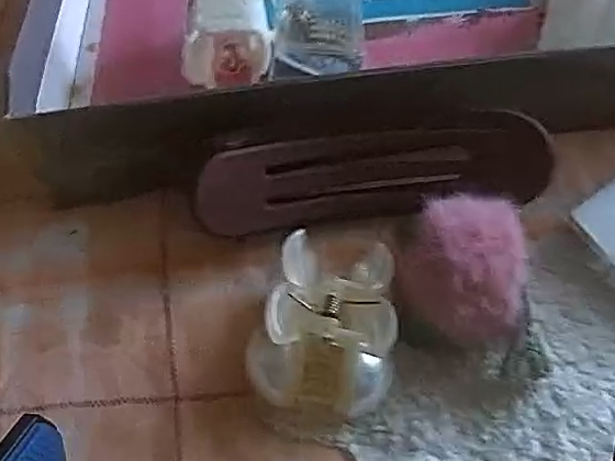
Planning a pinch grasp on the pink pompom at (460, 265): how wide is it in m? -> 0.034
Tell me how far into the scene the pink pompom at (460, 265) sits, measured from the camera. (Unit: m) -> 0.169
